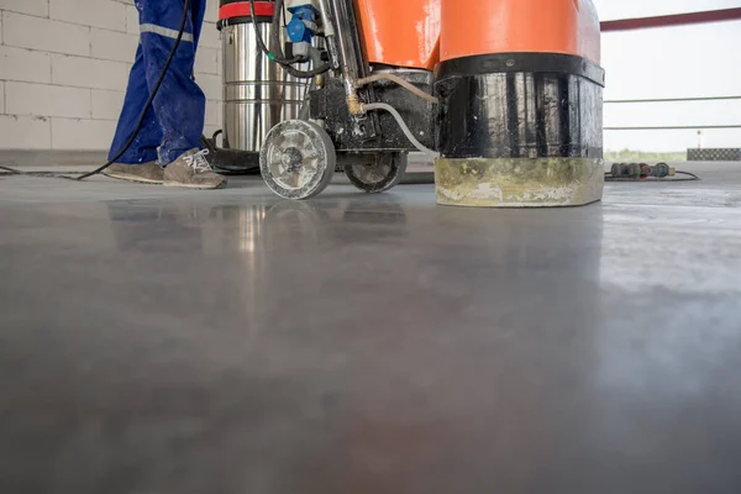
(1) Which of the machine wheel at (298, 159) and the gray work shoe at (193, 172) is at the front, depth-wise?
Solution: the machine wheel
